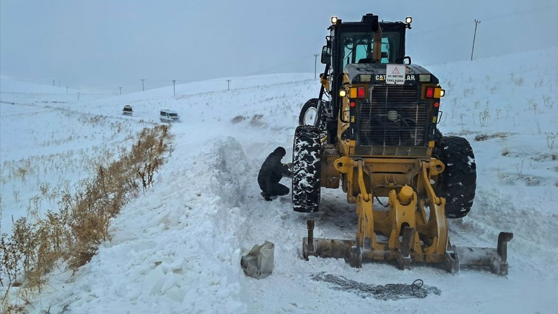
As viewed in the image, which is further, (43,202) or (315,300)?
(43,202)

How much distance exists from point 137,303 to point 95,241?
4.61ft

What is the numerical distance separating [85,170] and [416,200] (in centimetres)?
1036

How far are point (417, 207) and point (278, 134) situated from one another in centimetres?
1156

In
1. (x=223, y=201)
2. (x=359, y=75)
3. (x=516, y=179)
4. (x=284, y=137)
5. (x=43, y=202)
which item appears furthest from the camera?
(x=284, y=137)

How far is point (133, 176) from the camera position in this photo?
8531 mm

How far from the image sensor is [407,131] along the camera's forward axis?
220 inches

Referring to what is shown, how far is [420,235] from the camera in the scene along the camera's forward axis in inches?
211

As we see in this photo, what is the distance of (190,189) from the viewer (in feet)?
20.7

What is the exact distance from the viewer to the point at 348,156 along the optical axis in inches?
230

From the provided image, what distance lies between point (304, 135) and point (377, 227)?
1.93m

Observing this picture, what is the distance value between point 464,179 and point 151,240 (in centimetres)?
447

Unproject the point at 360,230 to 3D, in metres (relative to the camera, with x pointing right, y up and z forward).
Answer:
(1.06, -0.96, 5.15)

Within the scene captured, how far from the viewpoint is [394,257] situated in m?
4.91

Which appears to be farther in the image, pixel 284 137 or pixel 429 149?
pixel 284 137

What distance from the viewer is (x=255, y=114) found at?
2278 centimetres

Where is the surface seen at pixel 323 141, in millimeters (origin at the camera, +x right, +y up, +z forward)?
(900, 312, 7969)

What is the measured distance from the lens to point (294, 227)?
634 cm

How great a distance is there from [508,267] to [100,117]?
3367cm

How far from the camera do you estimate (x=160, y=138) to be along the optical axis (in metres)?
14.7

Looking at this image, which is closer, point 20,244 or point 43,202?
point 20,244

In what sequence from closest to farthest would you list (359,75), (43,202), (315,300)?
(315,300), (359,75), (43,202)

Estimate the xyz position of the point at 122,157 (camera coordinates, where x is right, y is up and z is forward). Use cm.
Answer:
(-467, -2, 1181)
